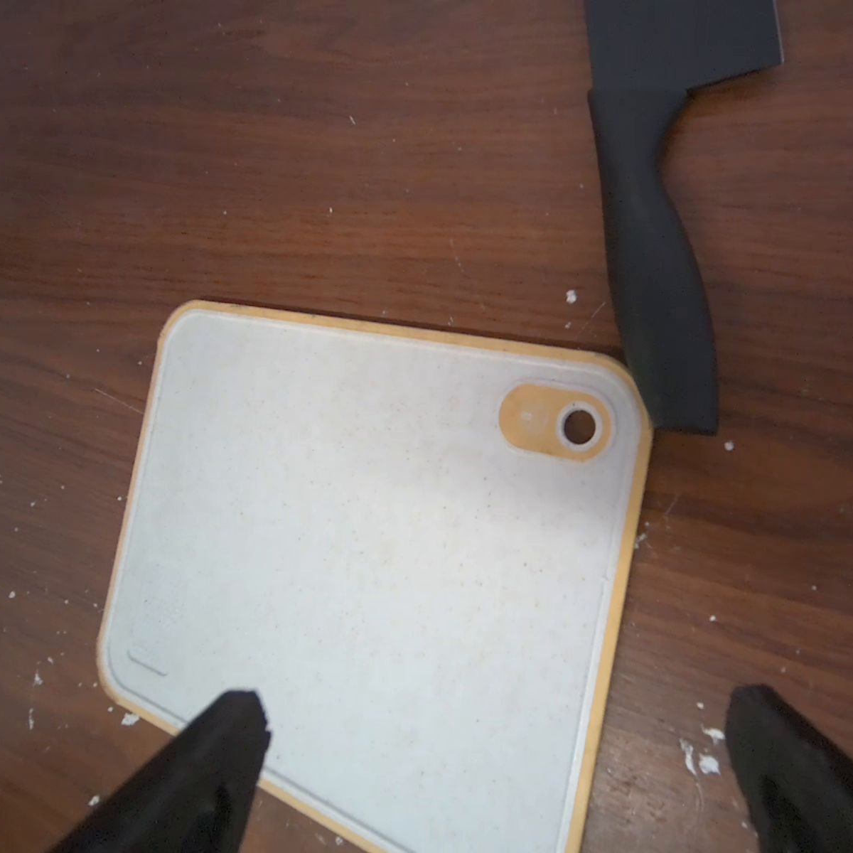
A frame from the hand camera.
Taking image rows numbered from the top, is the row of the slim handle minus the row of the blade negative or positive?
positive
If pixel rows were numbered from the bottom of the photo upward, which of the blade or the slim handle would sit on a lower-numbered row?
the slim handle
